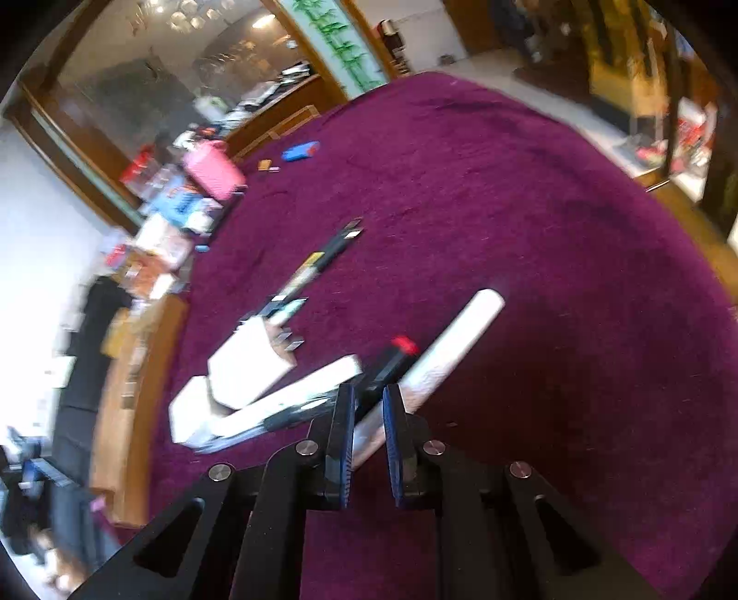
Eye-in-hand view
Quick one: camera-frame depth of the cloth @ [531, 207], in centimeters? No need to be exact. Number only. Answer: 17
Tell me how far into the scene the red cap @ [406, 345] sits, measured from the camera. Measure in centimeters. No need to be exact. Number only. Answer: 14
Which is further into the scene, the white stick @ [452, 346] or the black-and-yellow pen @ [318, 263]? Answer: black-and-yellow pen
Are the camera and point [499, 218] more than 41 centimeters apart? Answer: No.
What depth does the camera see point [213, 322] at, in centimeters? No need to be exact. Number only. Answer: 29
